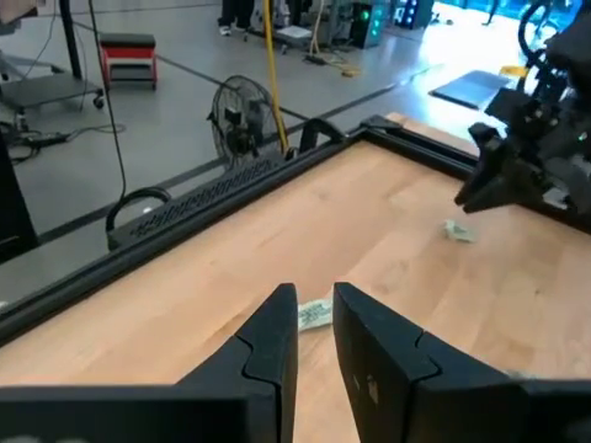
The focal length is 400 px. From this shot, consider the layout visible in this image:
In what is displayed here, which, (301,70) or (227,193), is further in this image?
(301,70)

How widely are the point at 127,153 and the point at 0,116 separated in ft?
2.993

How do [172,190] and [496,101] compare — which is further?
[172,190]

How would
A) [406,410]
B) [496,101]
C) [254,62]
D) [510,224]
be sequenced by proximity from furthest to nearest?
[254,62], [510,224], [496,101], [406,410]

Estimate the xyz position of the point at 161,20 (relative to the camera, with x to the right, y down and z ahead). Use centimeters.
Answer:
(-157.8, -237.6, 463.0)

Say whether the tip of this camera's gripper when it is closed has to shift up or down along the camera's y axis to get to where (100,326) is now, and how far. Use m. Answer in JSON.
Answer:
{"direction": "down", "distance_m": 0.072}

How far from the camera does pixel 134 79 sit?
3095 mm

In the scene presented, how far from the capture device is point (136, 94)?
3.015m

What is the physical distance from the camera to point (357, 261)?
46.0cm

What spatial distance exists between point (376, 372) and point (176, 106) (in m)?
3.115

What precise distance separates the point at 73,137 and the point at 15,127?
0.337 meters

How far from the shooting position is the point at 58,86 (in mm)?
2659

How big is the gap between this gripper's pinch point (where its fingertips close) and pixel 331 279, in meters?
0.324

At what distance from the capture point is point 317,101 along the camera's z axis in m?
3.308

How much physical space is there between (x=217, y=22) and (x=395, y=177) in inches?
194.63

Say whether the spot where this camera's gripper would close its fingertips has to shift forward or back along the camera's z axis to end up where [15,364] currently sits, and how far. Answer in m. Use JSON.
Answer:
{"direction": "forward", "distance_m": 0.188}

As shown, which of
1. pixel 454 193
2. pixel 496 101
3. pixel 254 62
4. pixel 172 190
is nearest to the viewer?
pixel 496 101

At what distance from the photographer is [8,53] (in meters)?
2.950

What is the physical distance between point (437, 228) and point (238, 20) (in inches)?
177.36

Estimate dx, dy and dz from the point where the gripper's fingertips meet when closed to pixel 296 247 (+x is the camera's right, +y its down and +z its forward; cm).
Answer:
(-0.4, 1.0, 35.3)

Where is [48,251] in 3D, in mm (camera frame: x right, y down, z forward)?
(-1036, 126, 1612)

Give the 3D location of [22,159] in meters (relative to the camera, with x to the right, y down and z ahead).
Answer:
(-1.524, -0.348, 2.142)

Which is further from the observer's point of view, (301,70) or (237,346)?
(301,70)

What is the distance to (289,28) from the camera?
4451mm

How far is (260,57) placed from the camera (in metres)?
4.028

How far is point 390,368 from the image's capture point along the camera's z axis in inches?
2.66

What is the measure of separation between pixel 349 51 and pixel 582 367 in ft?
15.658
